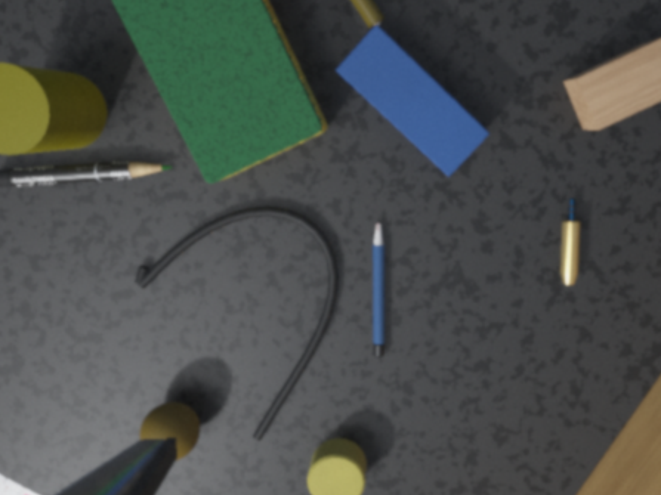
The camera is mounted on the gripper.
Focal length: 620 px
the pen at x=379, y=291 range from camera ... 38.3 cm.
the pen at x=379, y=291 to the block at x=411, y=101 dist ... 11.7 cm.
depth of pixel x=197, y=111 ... 34.6 cm.
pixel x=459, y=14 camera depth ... 35.3 cm.
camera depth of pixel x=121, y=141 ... 38.6 cm.
